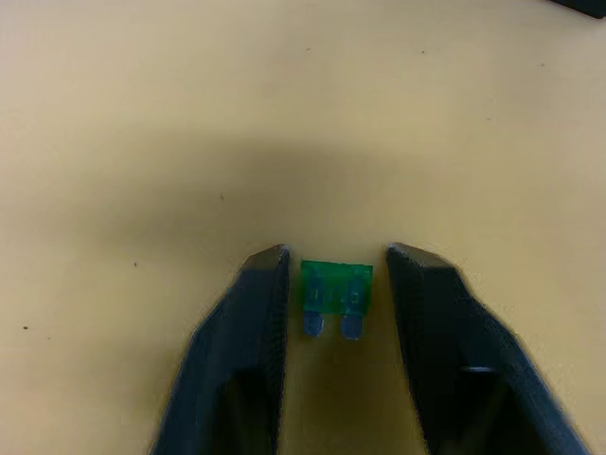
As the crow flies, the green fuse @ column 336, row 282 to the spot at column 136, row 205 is 6.2 cm.
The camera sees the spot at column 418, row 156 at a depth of 11.2 cm.
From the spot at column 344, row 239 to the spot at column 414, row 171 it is 3.0 cm.
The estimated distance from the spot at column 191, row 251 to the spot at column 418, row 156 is 7.1 cm.
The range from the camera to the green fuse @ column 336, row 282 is 9.0 cm.
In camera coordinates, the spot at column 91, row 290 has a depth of 9.7 cm.
